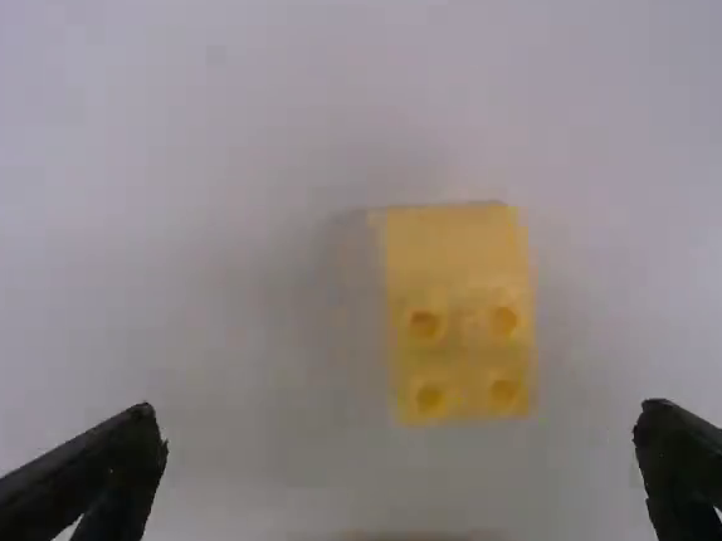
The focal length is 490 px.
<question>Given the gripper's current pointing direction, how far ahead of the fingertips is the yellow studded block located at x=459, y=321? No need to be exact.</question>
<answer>Approximately 21 millimetres</answer>
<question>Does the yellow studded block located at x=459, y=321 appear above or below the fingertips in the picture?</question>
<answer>Above</answer>
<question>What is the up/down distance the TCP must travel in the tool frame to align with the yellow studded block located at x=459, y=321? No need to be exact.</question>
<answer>11 millimetres up</answer>
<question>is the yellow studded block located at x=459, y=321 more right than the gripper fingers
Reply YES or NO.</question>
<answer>YES</answer>
